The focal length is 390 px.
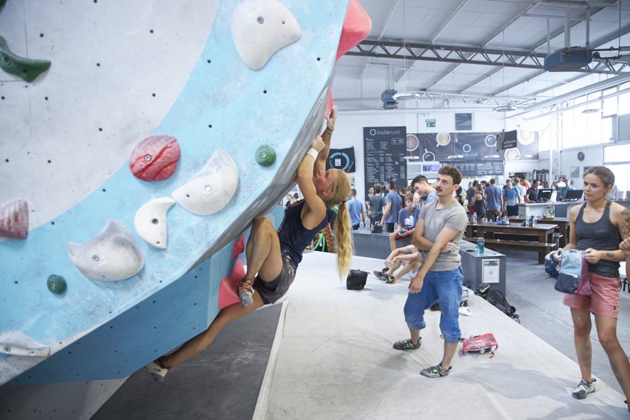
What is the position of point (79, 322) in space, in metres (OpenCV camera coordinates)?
(-0.97, 0.46, 1.59)

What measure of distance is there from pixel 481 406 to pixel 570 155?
65.1ft

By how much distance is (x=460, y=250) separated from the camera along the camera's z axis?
5.96 metres

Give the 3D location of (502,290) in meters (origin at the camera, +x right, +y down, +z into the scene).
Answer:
(2.60, 1.12, 5.34)

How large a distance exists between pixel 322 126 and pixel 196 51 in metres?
1.01

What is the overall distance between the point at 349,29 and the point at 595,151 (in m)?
20.1

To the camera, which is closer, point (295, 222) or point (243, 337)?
point (295, 222)

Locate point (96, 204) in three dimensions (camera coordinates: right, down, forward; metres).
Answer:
(-0.90, -0.02, 1.59)

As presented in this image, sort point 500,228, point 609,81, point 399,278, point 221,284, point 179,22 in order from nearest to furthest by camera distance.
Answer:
point 179,22 < point 221,284 < point 399,278 < point 500,228 < point 609,81

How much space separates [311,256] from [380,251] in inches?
58.4

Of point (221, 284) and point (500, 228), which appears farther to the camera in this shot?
point (500, 228)

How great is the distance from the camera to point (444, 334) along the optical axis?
3168 mm

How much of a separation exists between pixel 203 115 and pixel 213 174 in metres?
0.25

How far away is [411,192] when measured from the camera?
7.83m

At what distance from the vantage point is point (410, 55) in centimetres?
1143

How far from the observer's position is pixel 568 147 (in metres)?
18.8

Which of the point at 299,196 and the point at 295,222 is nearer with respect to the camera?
the point at 295,222

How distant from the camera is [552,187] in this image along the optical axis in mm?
15422

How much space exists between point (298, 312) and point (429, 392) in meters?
2.17

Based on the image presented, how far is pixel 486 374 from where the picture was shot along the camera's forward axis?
3.20 meters

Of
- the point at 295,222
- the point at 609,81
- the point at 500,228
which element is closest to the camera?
the point at 295,222

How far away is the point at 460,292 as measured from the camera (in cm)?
321

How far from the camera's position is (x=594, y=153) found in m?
17.4
